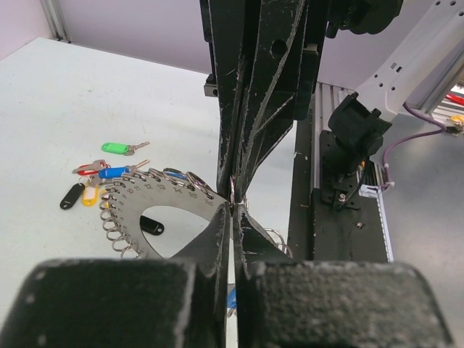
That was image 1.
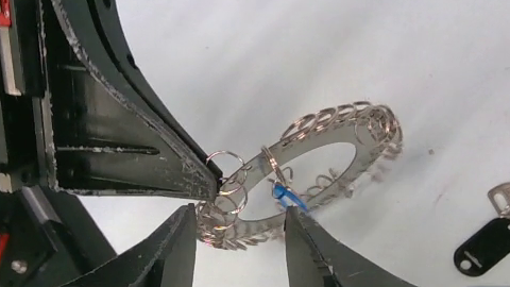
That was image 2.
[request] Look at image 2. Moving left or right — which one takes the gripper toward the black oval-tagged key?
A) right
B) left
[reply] A
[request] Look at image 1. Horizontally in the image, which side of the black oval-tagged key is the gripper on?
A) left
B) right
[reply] B
